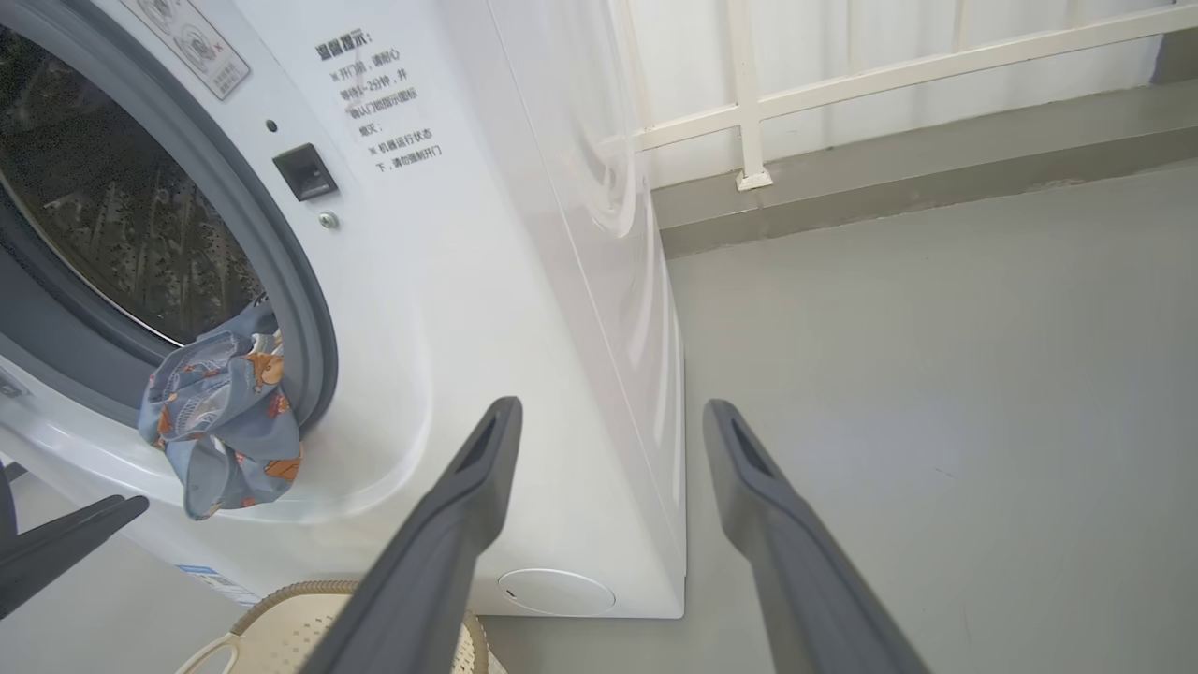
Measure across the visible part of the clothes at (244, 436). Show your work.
Physical size ≈ 11.2 cm
Endpoints: (190, 343), (280, 496)
Size in pixels = √((280 − 190)² + (496 − 343)²) = 178 px
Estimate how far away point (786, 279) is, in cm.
67.8
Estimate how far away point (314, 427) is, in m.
0.287
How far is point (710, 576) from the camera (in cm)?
41.1
